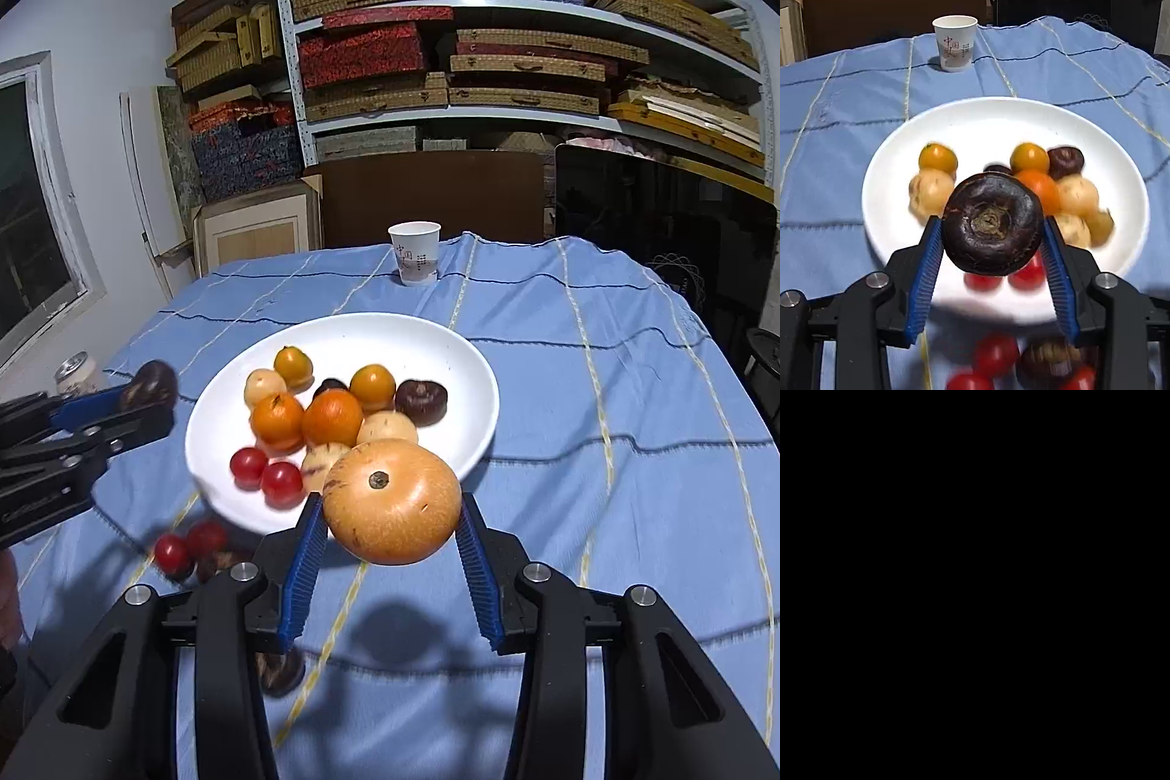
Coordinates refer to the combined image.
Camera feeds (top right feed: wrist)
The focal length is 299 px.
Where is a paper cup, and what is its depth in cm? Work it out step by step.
Position in the image: (954, 42)
Opposite edges: (936, 46), (975, 39)
Span in the image = sqrt((975 - 936)^2 + (46 - 39)^2) = 40 px
Real span: about 6.3 cm
Depth = focal length * real span / span in the image = 299 * 6.3 / 40 = 47.1 cm
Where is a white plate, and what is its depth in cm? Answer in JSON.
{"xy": [898, 165], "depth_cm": 28.2}
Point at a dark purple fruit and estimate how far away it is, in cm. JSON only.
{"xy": [993, 223], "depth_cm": 11.2}
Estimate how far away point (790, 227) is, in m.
0.241
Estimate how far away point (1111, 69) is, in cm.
51.5
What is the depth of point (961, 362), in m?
0.169
